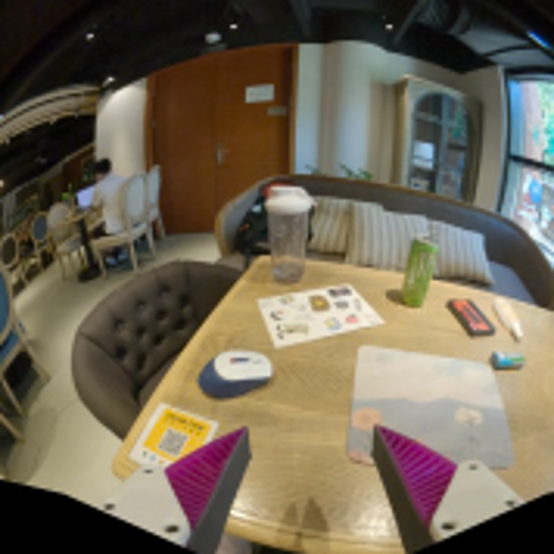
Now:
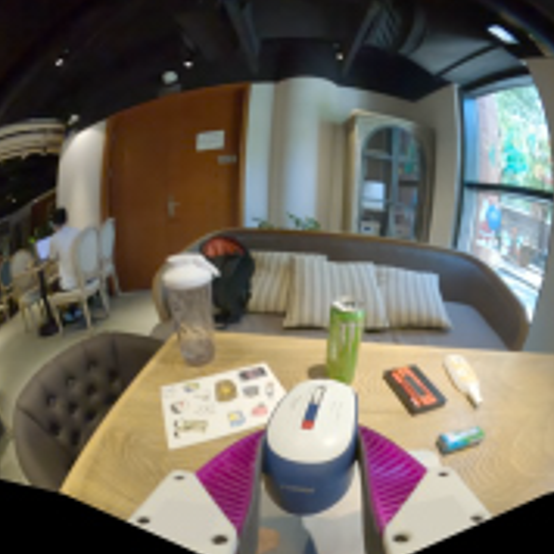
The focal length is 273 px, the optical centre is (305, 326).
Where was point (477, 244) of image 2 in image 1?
[520, 214]
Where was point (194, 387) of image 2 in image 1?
[289, 300]
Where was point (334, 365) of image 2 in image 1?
[409, 290]
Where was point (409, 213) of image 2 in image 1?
[455, 175]
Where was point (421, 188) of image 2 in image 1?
[468, 154]
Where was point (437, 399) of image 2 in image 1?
[488, 328]
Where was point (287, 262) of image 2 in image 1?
[346, 208]
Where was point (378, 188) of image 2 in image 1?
[427, 148]
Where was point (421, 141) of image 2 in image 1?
[469, 110]
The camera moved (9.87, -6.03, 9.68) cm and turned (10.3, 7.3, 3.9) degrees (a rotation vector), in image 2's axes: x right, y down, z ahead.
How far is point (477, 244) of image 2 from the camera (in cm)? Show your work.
In image 1: (520, 214)
Lens distortion: too large to triangulate
Depth by eye ≈ 188.9 cm
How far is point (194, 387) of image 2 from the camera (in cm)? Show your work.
In image 1: (289, 300)
Lens distortion: too large to triangulate
Depth by eye ≈ 46.4 cm
